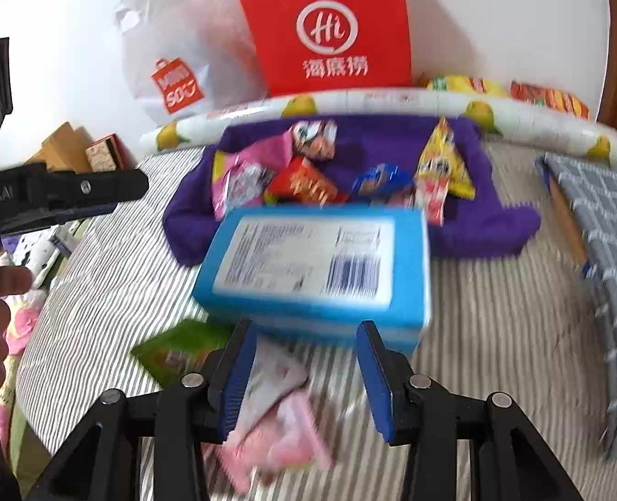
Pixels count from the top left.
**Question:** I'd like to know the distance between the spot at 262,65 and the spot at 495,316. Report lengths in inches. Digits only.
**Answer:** 17.3

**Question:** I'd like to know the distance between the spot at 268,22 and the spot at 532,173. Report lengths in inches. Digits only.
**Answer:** 16.3

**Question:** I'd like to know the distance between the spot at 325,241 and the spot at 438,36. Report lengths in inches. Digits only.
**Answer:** 17.7

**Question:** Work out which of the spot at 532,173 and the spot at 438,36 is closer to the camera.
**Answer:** spot at 532,173

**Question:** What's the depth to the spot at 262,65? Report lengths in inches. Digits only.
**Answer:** 14.4

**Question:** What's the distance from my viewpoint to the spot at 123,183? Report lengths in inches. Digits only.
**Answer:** 4.7

